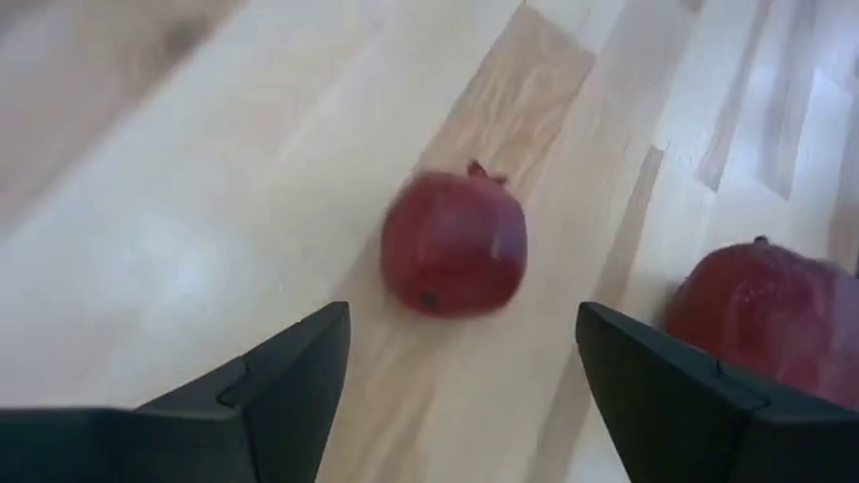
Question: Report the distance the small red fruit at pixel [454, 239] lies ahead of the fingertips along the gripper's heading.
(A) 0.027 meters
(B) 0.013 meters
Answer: B

